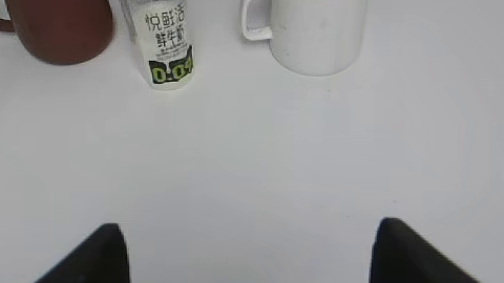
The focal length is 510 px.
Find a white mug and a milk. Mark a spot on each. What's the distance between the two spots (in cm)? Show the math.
White mug: at (318, 13), depth ≈ 43.0 cm
Milk: at (159, 15), depth ≈ 40.4 cm
Difference across the image ≈ 12.8 cm
Depth difference = 43.0 - 40.4 = 2.6 cm
Distance = sqrt(difference across the image^2 + depth difference^2) = sqrt(12.8^2 + 2.6^2) = 13.1 cm
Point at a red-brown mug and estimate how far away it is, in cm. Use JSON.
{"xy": [55, 6], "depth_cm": 43.9}
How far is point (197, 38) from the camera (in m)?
0.510
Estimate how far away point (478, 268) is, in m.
0.361
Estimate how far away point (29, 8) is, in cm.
43.9
